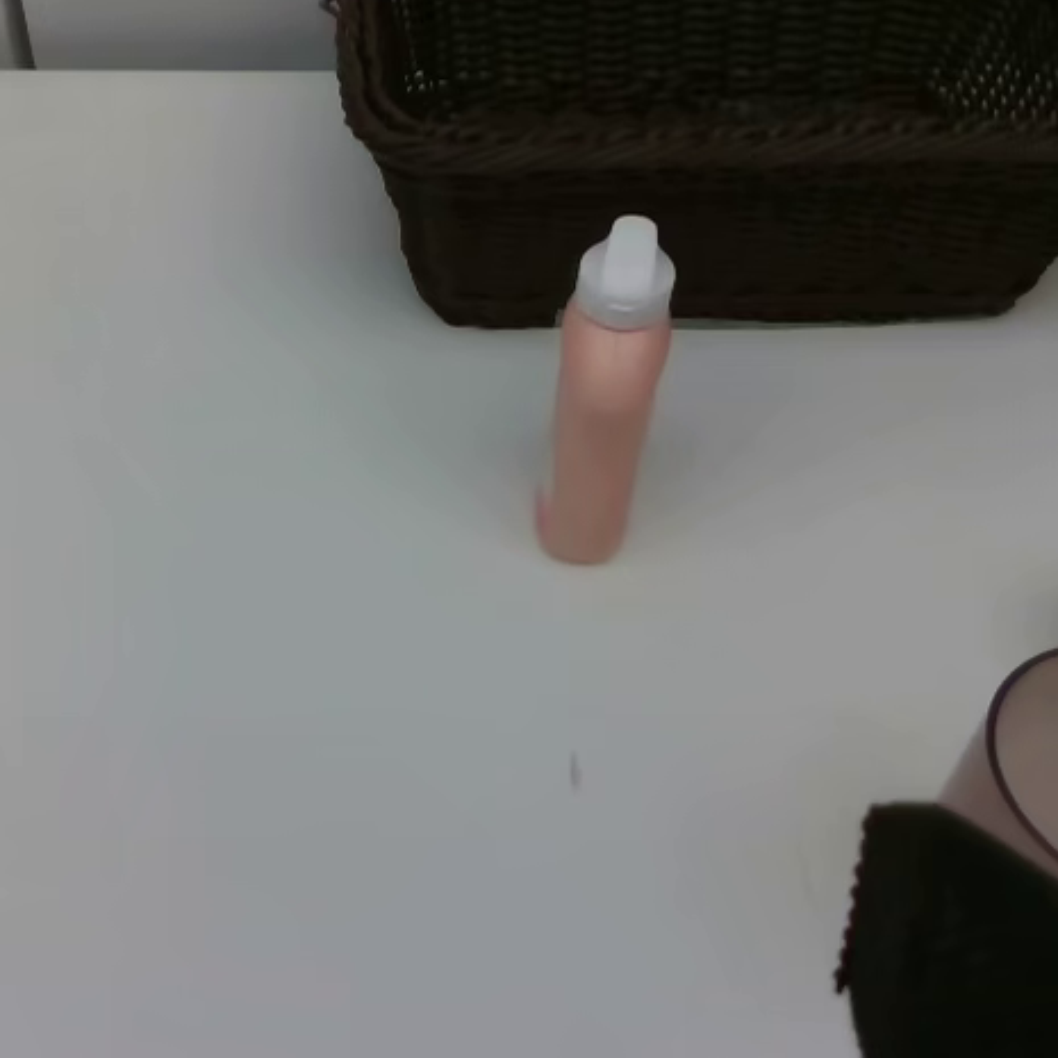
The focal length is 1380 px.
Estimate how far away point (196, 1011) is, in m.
0.37
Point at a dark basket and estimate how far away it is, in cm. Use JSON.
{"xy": [715, 149], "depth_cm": 45.9}
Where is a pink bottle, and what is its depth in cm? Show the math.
Position in the image: (608, 397)
Edge pixels: (559, 384), (653, 396)
Apparent size = √((653 - 559)² + (396 - 384)²) = 95 px
Actual size ≈ 2.8 cm
Distance = focal length · actual size / apparent size = 1380 · 2.8 / 95 = 40.7 cm
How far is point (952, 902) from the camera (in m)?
0.10
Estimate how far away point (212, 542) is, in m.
0.47
